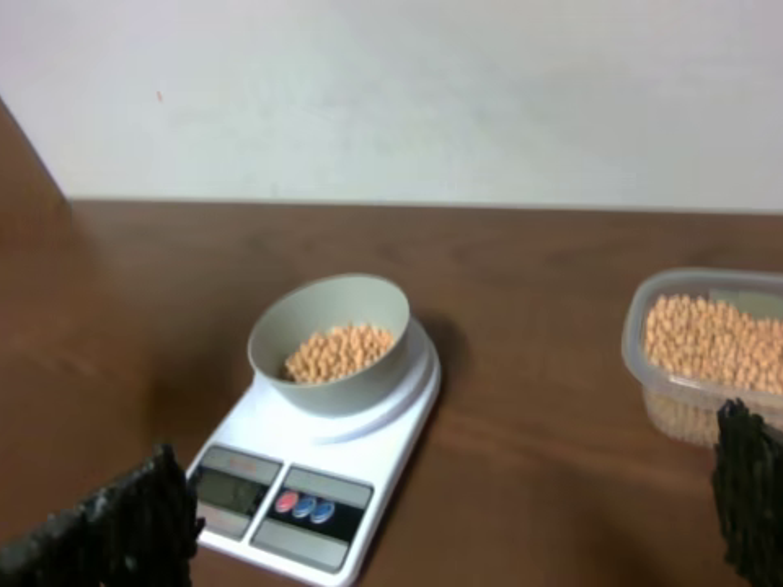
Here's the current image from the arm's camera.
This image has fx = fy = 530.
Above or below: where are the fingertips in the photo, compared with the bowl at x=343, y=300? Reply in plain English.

In the photo, the fingertips are below the bowl at x=343, y=300.

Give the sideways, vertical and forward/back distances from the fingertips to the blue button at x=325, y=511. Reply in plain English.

About 3 in to the left, 8 in down and 7 in forward.

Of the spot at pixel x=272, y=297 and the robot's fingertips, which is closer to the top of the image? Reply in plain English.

The spot at pixel x=272, y=297 is closer to the top edge than the robot's fingertips.

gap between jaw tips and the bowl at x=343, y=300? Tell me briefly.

Roughly 14 in.

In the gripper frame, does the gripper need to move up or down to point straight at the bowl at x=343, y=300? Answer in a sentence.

In the gripper frame, pointing straight at the bowl at x=343, y=300 requires the gripper to move down.

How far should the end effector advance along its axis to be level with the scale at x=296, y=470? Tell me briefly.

Something like 8 in.

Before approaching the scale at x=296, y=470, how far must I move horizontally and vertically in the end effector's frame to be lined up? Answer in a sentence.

The in-plane displacement from the gripper axis to the scale at x=296, y=470 amounts to 4 in to the left and 7 in down.

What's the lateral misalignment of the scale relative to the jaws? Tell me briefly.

About 4 in to the left.

